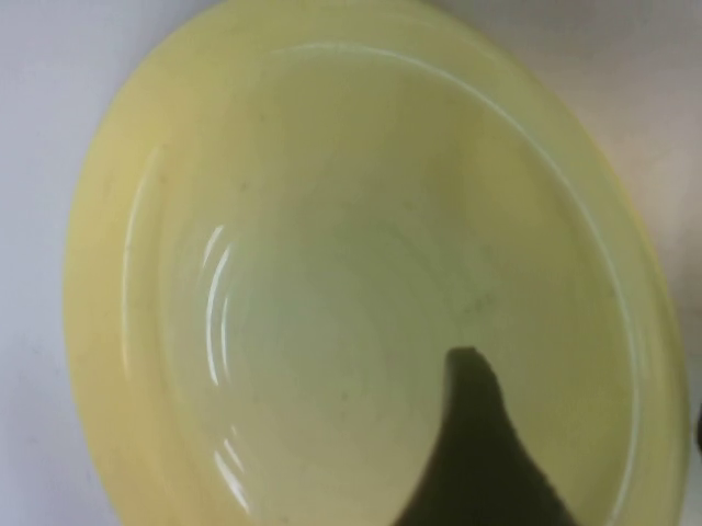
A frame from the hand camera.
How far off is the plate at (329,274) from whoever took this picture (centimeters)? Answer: 18.9 cm
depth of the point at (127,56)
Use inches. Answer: 9.1 in
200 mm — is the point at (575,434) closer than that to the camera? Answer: yes
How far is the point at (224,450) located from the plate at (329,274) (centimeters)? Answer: 7.8 cm
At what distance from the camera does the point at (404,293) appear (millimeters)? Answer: 175 mm
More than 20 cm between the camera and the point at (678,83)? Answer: no
